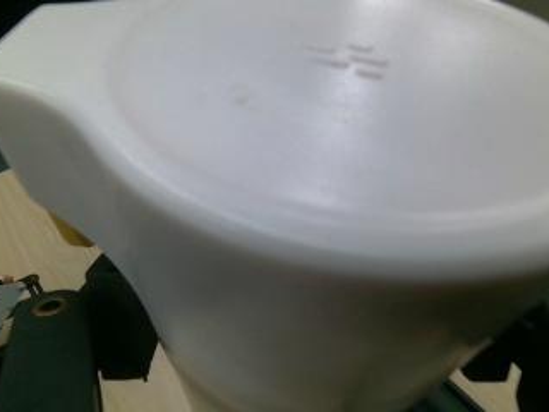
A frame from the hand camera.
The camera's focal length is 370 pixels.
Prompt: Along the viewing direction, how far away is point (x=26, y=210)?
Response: 19.2 inches

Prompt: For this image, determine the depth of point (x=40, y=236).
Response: 18.2 inches

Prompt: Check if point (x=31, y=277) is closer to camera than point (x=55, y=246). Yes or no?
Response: Yes

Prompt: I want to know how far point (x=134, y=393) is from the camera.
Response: 13.7 inches

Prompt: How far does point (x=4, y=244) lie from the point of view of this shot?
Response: 17.6 inches

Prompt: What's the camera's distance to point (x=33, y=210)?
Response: 19.3 inches

